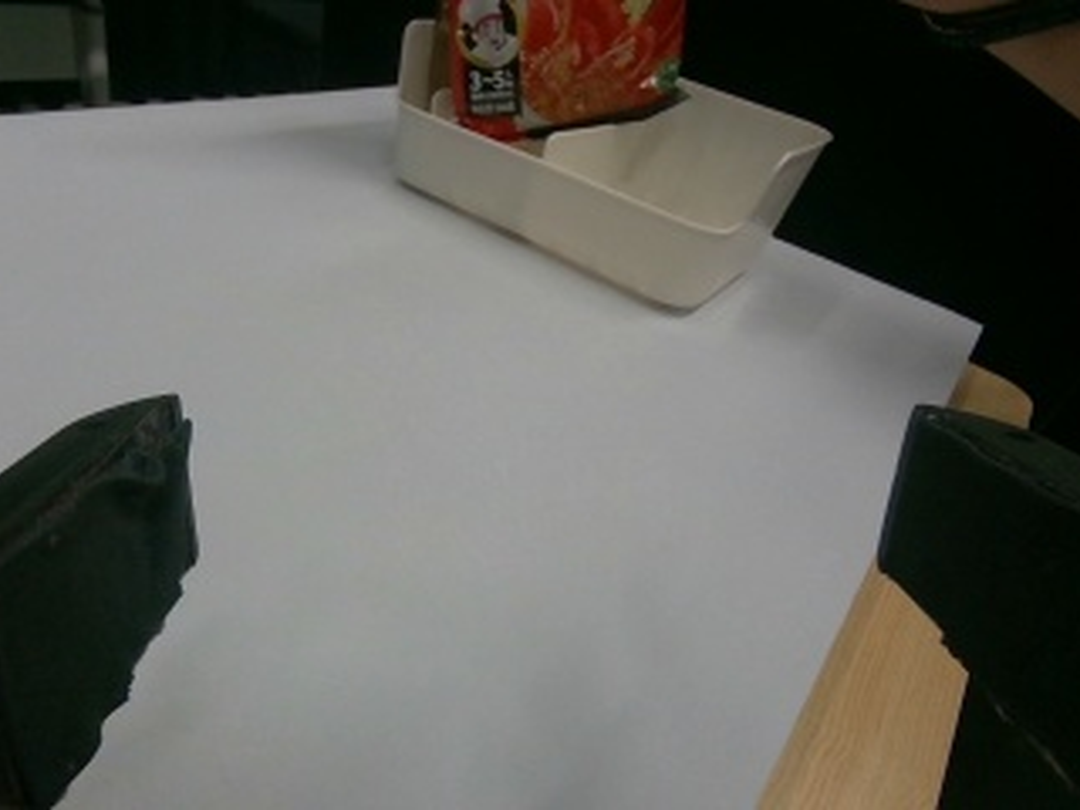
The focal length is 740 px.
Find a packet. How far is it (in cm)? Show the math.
Pixel: (561, 62)
Opposite edges: (450, 70), (676, 70)
Apparent size = 676 − 450 = 226 px
True size ≈ 12.9 cm
Distance = focal length × true size / apparent size = 740 × 12.9 / 226 = 42.2 cm
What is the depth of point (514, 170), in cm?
40.4
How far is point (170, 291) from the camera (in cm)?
31.1
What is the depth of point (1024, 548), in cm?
6.9
